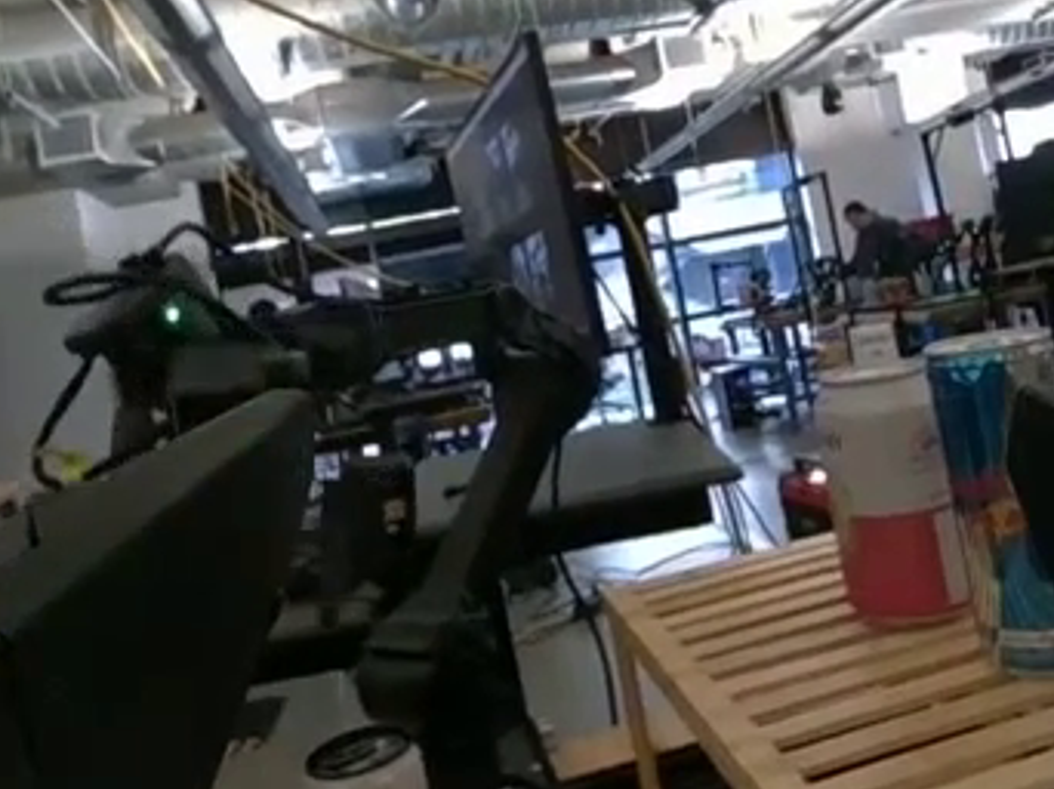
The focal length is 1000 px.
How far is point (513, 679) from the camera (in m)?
0.69
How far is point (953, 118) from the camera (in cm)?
529.1
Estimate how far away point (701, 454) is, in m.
1.19
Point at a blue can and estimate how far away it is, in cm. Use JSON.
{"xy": [987, 365], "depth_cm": 40.2}
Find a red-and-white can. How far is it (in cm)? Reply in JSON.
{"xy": [898, 525], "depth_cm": 47.3}
